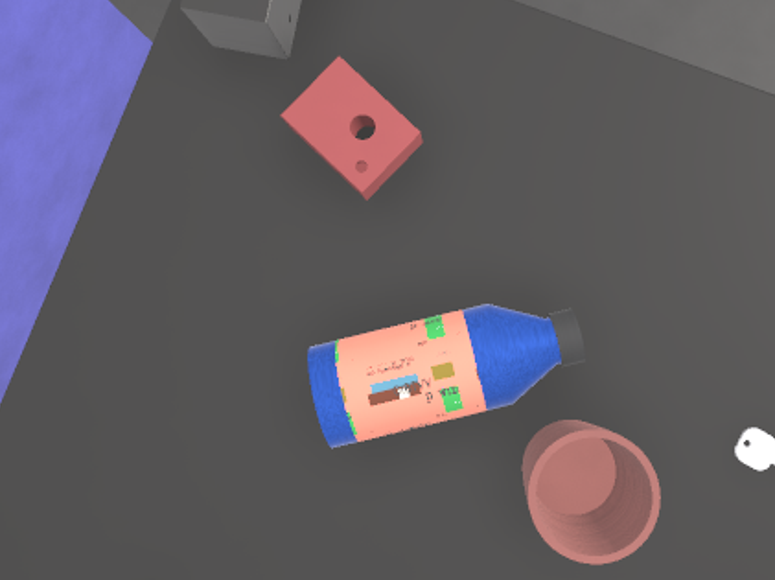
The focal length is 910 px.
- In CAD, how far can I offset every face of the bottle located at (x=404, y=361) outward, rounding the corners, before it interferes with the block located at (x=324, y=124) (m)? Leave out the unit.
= 0.077
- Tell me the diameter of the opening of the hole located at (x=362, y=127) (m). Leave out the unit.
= 0.015
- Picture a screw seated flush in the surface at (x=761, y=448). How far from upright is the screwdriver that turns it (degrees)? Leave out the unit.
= 0
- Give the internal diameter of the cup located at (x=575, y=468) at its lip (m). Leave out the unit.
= 0.055
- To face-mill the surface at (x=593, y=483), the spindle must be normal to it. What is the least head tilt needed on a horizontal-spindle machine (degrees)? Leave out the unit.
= 90
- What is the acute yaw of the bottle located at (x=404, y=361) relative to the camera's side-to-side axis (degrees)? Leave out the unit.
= 13
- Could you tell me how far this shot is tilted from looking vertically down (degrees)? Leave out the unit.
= 6
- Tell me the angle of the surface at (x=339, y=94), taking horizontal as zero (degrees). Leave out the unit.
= 0
